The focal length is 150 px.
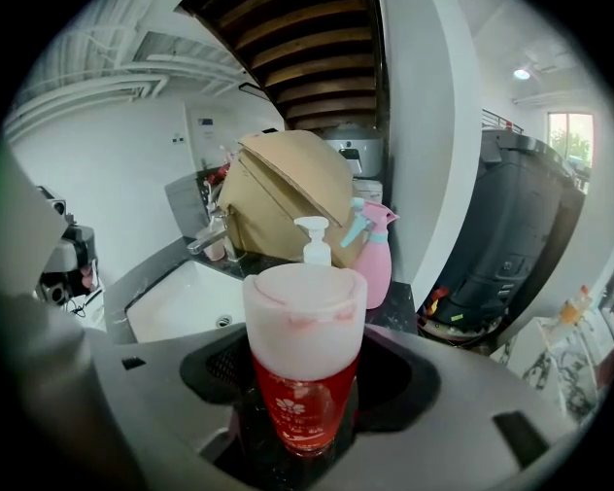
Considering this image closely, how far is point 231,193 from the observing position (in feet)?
1.15

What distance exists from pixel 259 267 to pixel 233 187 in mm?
228

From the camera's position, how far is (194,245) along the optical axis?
1.002ft

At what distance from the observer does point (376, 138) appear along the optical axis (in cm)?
95.5

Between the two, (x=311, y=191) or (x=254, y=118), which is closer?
(x=311, y=191)

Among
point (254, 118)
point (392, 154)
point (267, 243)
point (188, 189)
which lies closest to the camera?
point (267, 243)

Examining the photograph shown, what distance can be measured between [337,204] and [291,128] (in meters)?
2.35

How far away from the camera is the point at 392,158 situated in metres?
1.40

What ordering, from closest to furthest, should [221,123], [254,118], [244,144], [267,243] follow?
[244,144] < [267,243] < [221,123] < [254,118]

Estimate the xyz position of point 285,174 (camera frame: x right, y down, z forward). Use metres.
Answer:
(-0.038, -0.123, 0.238)

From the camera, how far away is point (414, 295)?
53.8 centimetres

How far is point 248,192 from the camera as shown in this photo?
0.32 m

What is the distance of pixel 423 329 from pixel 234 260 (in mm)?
925

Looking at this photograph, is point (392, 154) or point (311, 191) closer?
point (311, 191)

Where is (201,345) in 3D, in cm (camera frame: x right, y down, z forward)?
(-5.9, 5.5, 6.1)

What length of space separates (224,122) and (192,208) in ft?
8.54

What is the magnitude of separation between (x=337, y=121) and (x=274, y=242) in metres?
2.20

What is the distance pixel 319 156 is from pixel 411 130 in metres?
0.77

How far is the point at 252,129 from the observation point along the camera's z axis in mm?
2597

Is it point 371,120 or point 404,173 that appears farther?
point 371,120

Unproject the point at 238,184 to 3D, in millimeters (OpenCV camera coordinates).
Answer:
(-162, -145, 313)

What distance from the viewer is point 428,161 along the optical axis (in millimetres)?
439

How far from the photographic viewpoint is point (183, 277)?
1.445 feet
